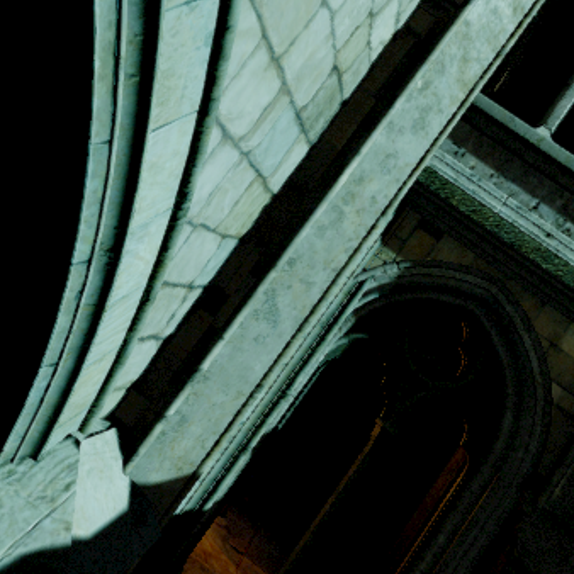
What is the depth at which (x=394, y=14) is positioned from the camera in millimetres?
3644

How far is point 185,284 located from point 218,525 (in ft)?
17.9

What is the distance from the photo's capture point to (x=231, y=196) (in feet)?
10.9

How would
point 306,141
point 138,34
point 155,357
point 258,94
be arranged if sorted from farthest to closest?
point 155,357 → point 306,141 → point 258,94 → point 138,34

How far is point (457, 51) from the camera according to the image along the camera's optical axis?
12.7 feet

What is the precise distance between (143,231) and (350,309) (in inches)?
121

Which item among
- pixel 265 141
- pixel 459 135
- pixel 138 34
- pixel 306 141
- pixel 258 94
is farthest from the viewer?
pixel 459 135

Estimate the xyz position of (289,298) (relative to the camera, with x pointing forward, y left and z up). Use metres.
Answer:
(4.03, -0.04, -0.07)

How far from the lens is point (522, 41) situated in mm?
8781

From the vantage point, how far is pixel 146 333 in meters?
3.65

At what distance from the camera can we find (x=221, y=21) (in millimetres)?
2012

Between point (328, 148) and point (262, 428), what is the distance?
2.83 meters

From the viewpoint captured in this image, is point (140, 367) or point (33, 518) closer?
point (33, 518)

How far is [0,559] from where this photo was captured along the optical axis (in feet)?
10.1

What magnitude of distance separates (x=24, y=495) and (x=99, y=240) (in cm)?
164

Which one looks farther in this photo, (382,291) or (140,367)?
(382,291)

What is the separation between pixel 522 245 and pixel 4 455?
425 centimetres

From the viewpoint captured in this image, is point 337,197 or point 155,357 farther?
point 155,357

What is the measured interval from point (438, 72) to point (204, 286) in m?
2.34

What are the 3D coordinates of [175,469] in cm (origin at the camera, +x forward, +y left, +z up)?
(415, 75, -128)

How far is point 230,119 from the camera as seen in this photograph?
2.66 meters

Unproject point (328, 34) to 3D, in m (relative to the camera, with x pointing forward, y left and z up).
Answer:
(2.98, -0.24, 1.42)

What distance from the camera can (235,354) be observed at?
3999 millimetres
